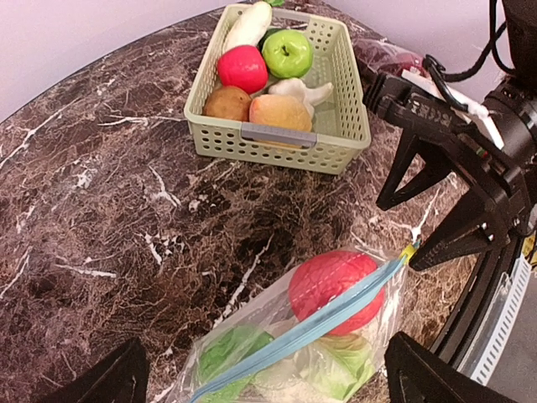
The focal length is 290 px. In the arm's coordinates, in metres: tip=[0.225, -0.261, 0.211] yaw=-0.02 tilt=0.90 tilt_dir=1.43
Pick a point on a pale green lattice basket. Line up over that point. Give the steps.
Pale green lattice basket: at (224, 140)
Going straight down, the gripper lands at: (240, 346)
Error right in the picture ≈ -0.024 m
Error up in the picture ≈ 0.221 m
Picture right, in the arm's axes = (cos(yaw), sin(yaw)) = (cos(-0.02), sin(-0.02)) = (1.000, -0.020)
Picture up, in the arm's axes = (-sin(yaw), cos(yaw)) = (0.020, 1.000)
Move = error right × picture right + error up × picture up = -0.024 × (1.000, -0.020) + 0.221 × (0.020, 1.000) = (-0.020, 0.221) m
Target = tip + move = (0.225, -0.261) + (-0.020, 0.221) = (0.205, -0.040) m
Distance to move = √((-0.020)² + 0.221²) = 0.222 m
Lined up to begin with (within 0.02 m)? 0.222 ≥ 0.02, so no
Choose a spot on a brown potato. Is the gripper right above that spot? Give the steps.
Brown potato: at (228, 102)
Going straight down, the gripper lands at: (240, 346)
Error right in the picture ≈ -0.022 m
Error up in the picture ≈ 0.268 m
Picture right, in the arm's axes = (cos(yaw), sin(yaw)) = (cos(-0.02), sin(-0.02)) = (1.000, -0.020)
Picture up, in the arm's axes = (-sin(yaw), cos(yaw)) = (0.020, 1.000)
Move = error right × picture right + error up × picture up = -0.022 × (1.000, -0.020) + 0.268 × (0.020, 1.000) = (-0.017, 0.268) m
Target = tip + move = (0.225, -0.261) + (-0.017, 0.268) = (0.208, 0.007) m
Distance to move = √((-0.017)² + 0.268²) = 0.269 m
Lined up (within 0.02 m)? 0.269 ≥ 0.02, so no
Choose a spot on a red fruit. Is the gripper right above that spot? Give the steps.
Red fruit: at (241, 66)
Going straight down, the gripper lands at: (240, 346)
Error right in the picture ≈ -0.010 m
Error up in the picture ≈ 0.334 m
Picture right, in the arm's axes = (cos(yaw), sin(yaw)) = (cos(-0.02), sin(-0.02)) = (1.000, -0.020)
Picture up, in the arm's axes = (-sin(yaw), cos(yaw)) = (0.020, 1.000)
Move = error right × picture right + error up × picture up = -0.010 × (1.000, -0.020) + 0.334 × (0.020, 1.000) = (-0.003, 0.334) m
Target = tip + move = (0.225, -0.261) + (-0.003, 0.334) = (0.222, 0.073) m
Distance to move = √((-0.003)² + 0.334²) = 0.334 m
Lined up (within 0.02 m)? 0.334 ≥ 0.02, so no
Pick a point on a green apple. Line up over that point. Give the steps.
Green apple: at (288, 50)
Going straight down, the gripper lands at: (240, 346)
Error right in the picture ≈ 0.054 m
Error up in the picture ≈ 0.360 m
Picture right, in the arm's axes = (cos(yaw), sin(yaw)) = (cos(-0.02), sin(-0.02)) = (1.000, -0.020)
Picture up, in the arm's axes = (-sin(yaw), cos(yaw)) = (0.020, 1.000)
Move = error right × picture right + error up × picture up = 0.054 × (1.000, -0.020) + 0.360 × (0.020, 1.000) = (0.061, 0.359) m
Target = tip + move = (0.225, -0.261) + (0.061, 0.359) = (0.286, 0.098) m
Distance to move = √(0.061² + 0.359²) = 0.364 m
Lined up to begin with (within 0.02 m)? 0.364 ≥ 0.02, so no
